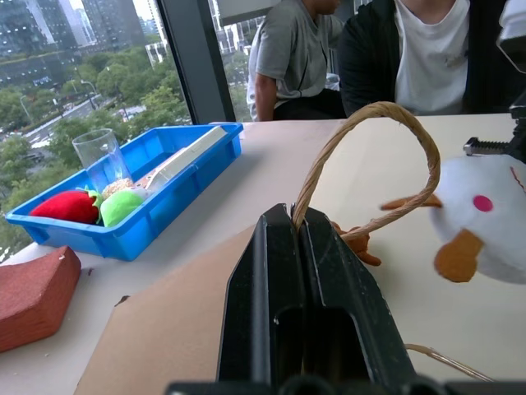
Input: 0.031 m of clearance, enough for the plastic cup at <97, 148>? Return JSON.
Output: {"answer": false}
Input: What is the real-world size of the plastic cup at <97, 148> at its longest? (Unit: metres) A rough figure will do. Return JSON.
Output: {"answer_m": 0.09}
